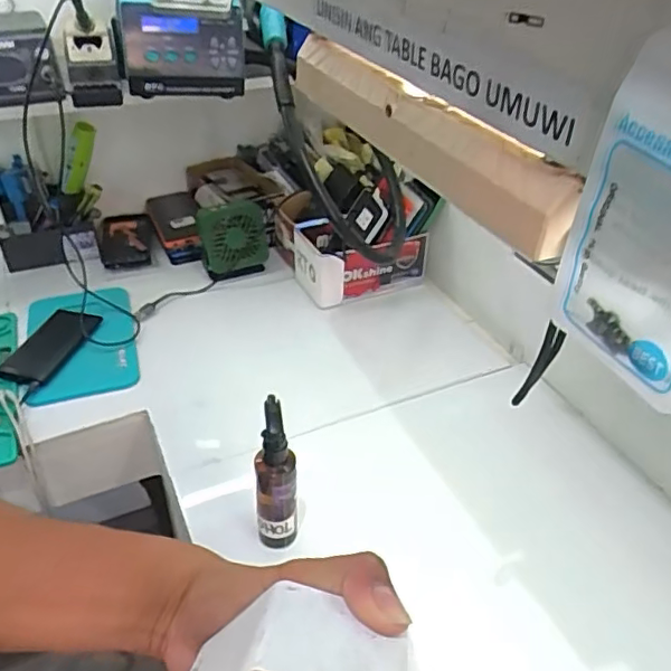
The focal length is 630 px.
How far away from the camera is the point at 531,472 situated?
31.60 inches

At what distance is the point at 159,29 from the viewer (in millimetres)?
729

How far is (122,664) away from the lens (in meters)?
1.279

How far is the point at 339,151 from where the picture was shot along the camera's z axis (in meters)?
1.021

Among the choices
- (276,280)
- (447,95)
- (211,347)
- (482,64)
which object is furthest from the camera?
(276,280)

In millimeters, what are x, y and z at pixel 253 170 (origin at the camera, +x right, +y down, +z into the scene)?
(-139, -279, 1069)

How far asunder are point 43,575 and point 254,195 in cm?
82.0

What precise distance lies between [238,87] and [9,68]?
0.261 meters

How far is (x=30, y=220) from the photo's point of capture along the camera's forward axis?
0.954m

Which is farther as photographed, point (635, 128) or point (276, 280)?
point (276, 280)

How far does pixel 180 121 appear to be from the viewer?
108.2 cm

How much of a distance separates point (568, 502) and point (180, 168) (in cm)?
88.8

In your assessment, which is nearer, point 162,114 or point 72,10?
point 72,10

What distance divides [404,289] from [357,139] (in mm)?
245

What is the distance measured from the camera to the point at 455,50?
328mm

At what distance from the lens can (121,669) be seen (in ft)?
4.172

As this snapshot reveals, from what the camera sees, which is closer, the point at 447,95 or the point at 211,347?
the point at 447,95

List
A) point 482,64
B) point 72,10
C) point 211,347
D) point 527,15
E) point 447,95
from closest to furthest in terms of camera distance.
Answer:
point 527,15 < point 482,64 < point 447,95 < point 72,10 < point 211,347

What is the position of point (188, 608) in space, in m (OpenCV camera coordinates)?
(-0.072, 0.134, 0.309)

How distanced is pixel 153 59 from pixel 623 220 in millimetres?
667

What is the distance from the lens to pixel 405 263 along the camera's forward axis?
939 mm

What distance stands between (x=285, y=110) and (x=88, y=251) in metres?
0.447

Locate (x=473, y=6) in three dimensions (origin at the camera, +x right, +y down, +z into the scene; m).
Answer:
(0.068, -0.161, 0.309)
